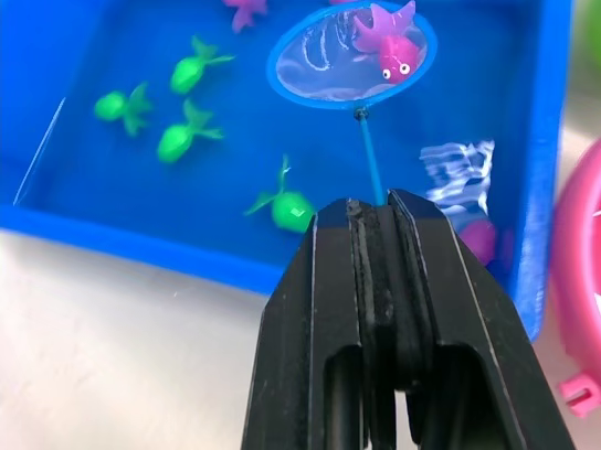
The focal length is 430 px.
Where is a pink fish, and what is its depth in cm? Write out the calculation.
Pixel: (399, 53)
Edge pixels: (379, 58), (416, 61)
Apparent size = sqrt((416 - 379)^2 + (61 - 58)^2) = 37 px
Real size ≈ 1.7 cm
Distance from the camera = focal length * real size / apparent size = 430 * 1.7 / 37 = 19.8 cm
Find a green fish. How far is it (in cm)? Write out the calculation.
Pixel: (188, 74)
Edge pixels: (187, 92), (213, 47)
Apparent size = sqrt((213 - 187)^2 + (92 - 47)^2) = 52 px
Real size ≈ 3.3 cm
Distance from the camera = focal length * real size / apparent size = 430 * 3.3 / 52 = 27.3 cm
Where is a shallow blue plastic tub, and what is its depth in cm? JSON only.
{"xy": [106, 0], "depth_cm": 28.5}
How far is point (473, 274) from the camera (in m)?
0.064
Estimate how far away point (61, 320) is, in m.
0.244
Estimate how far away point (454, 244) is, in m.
0.069
